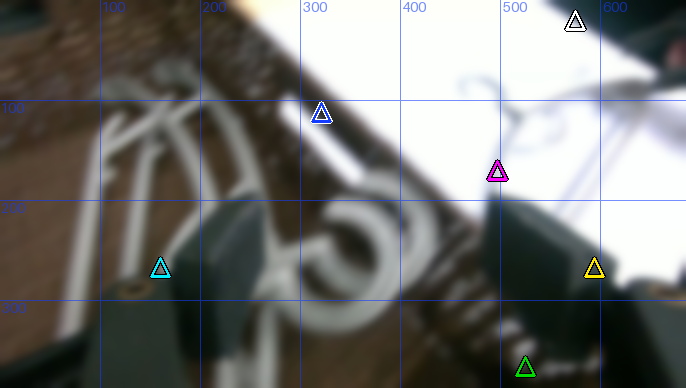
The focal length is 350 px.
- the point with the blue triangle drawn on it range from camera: 20.6 cm
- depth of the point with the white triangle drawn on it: 59.8 cm
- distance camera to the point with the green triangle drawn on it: 18.6 cm
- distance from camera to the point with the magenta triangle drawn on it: 36.1 cm
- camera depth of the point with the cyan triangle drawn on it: 23.4 cm
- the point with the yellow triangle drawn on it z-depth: 6.7 cm
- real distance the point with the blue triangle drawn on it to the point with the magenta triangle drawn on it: 23.3 cm
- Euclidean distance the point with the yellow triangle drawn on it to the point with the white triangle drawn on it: 70.9 cm
